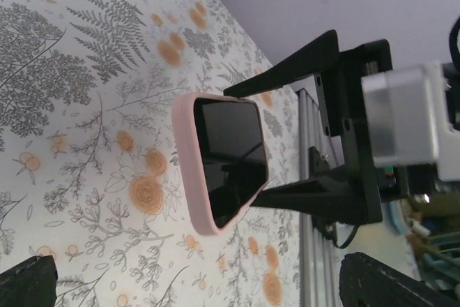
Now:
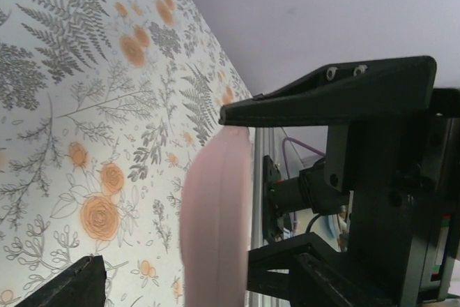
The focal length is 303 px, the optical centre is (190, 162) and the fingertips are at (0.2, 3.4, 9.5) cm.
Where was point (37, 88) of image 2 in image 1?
[89, 88]
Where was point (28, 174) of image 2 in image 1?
[85, 155]
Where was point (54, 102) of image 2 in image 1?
[103, 98]
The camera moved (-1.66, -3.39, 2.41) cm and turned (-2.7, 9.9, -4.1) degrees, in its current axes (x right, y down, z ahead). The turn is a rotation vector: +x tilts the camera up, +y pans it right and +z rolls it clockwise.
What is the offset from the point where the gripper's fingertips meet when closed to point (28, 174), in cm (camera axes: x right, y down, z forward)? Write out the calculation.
In image 1: (85, 155)
Lens distortion: small
Without the rotation = (85, 155) rotated by (2.7, -9.9, 4.1) degrees = (23, 129)
Disparity in y = 129 − 174 = -45 px
Pixels from centre = 129 − 162 = -33 px
Depth = (focal length × move down − pixels from centre × move ahead) ÷ disparity = (303 × (-3.39) − (-33) × 2.41) ÷ (-45) = (-1027.17 − (-79.53)) ÷ (-45) = -947.64 ÷ (-45) = 21.1 cm
Right of the camera = (x − centre x) × depth ÷ focal length = (28 − 190) × 21.1 ÷ 303 = -11.3 cm
Down from the camera = (y − centre y) × depth ÷ focal length = (174 − 162) × 21.1 ÷ 303 = 0.8 cm
Offset = (right, down, depth) − fingertips = (-11.3, 0.8, 21.1) − (0.2, 3.4, 9.5) = (-11.5, -2.6, 11.6) cm
Is that point where the fingertips would close? no
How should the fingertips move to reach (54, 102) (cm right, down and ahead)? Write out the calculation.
In image 1: (103, 98)
Lens distortion: small
Without the rotation = (103, 98) rotated by (2.7, -9.9, 4.1) degrees = (47, 69)
Disparity in y = 69 − 102 = -33 px
Pixels from centre = 69 − 162 = -93 px
Depth = (focal length × move down − pixels from centre × move ahead) ÷ disparity = (303 × (-3.39) − (-93) × 2.41) ÷ (-33) = (-1027.17 − (-224.13)) ÷ (-33) = -803.04 ÷ (-33) = 24.3 cm
Right of the camera ≈ -11.1 cm
Down from the camera ≈ -4.8 cm
Offset = (right, down, depth) − fingertips = (-11.1, -4.8, 24.3) − (0.2, 3.4, 9.5) = (-11.3, -8.2, 14.8) cm
Is that point where the fingertips would close? no
